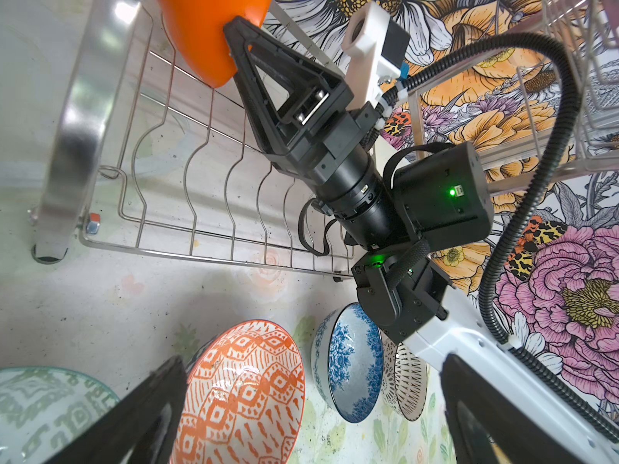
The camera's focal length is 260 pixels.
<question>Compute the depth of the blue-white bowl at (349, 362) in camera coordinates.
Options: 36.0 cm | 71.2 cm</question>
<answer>36.0 cm</answer>
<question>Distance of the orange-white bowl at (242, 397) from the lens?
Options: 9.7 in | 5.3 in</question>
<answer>9.7 in</answer>
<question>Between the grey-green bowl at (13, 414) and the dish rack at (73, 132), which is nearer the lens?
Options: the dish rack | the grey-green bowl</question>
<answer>the dish rack</answer>
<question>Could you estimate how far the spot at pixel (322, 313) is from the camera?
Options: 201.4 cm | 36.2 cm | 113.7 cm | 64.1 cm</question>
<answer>36.2 cm</answer>
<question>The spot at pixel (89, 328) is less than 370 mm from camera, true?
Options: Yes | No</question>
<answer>Yes</answer>
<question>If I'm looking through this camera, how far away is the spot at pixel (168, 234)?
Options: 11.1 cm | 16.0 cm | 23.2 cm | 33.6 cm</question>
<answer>23.2 cm</answer>
